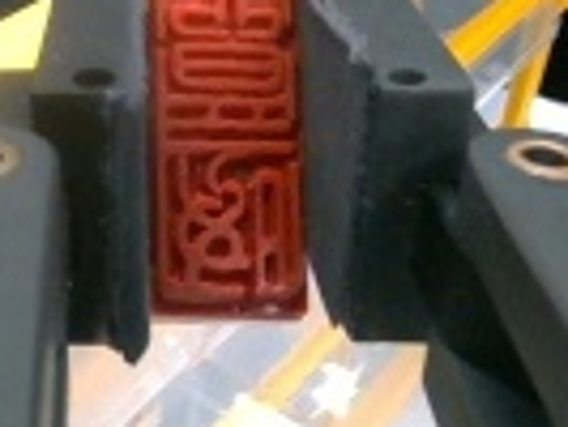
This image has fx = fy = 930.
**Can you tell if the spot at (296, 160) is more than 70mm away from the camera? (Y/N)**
Y

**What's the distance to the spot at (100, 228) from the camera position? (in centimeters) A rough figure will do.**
about 9cm

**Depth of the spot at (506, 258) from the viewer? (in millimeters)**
about 75mm

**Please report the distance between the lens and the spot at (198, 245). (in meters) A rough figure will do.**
about 0.11m

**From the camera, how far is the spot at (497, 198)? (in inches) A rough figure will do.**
about 3in

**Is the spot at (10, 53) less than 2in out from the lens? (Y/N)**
N

